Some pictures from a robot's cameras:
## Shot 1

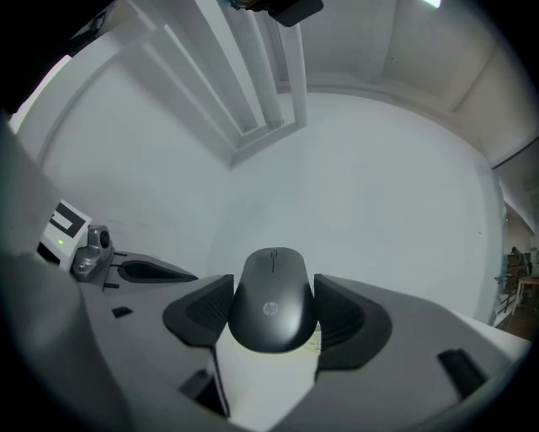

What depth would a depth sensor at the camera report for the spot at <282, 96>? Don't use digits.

forty-one inches

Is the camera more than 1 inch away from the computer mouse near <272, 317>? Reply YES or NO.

YES

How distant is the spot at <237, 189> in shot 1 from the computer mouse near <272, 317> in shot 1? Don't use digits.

thirty-six inches

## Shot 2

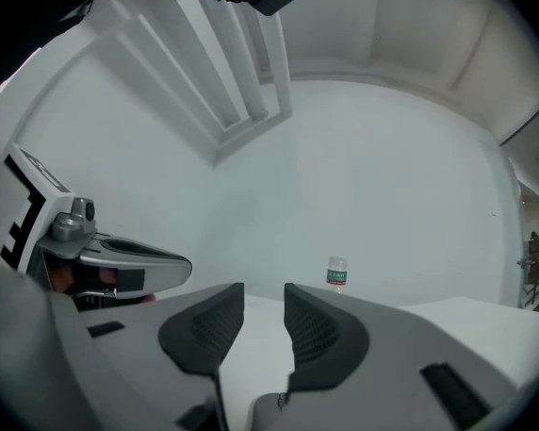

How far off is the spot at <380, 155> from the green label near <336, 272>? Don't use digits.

thirty-four inches

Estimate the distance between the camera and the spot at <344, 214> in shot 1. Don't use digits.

twenty-seven inches

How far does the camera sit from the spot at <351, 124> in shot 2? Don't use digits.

thirty-two inches

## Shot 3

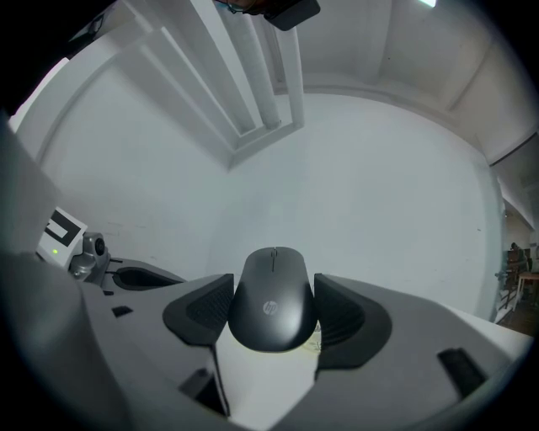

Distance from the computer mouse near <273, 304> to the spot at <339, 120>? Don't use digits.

forty-seven inches

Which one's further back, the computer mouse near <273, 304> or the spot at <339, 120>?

the spot at <339, 120>

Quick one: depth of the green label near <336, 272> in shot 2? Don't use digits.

ten inches

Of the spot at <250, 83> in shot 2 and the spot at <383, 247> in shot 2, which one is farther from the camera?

the spot at <250, 83> in shot 2

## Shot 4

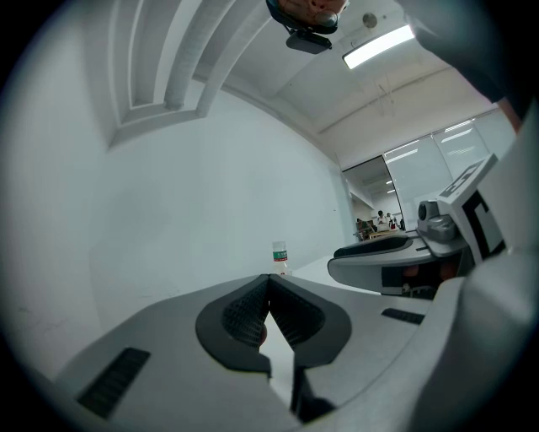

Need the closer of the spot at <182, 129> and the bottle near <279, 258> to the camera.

the bottle near <279, 258>

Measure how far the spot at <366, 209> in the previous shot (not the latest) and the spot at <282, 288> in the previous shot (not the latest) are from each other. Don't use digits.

thirty-one inches

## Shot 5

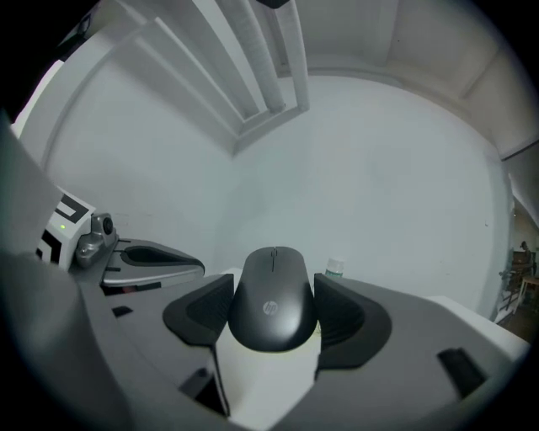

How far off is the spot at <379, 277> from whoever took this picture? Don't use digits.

twenty-one inches

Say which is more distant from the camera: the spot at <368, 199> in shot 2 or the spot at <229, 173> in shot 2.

the spot at <229, 173> in shot 2

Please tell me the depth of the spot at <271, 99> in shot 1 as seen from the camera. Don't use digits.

twenty-nine inches

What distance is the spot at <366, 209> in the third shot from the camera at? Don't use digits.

twenty-five inches

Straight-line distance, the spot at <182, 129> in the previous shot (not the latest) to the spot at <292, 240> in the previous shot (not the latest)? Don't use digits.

forty-six inches

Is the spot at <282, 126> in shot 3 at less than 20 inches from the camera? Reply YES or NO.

NO

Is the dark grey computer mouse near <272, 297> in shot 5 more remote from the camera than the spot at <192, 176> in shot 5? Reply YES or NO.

NO

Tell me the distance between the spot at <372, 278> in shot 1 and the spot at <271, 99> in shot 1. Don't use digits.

fifty-one inches

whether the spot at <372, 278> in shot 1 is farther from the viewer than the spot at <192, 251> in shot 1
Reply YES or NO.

NO

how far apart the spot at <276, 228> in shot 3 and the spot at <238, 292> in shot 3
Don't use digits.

twenty-seven inches

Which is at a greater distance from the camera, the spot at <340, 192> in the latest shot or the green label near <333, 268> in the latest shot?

the spot at <340, 192> in the latest shot

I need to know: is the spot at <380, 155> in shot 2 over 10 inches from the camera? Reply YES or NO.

YES

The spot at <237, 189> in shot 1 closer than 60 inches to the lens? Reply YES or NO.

YES

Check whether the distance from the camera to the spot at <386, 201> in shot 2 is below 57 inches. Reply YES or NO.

YES

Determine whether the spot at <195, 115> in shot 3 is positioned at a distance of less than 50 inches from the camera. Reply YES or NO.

YES

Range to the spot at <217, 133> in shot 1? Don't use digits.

thirty-one inches

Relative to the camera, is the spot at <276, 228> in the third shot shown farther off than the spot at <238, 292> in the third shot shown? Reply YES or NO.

YES

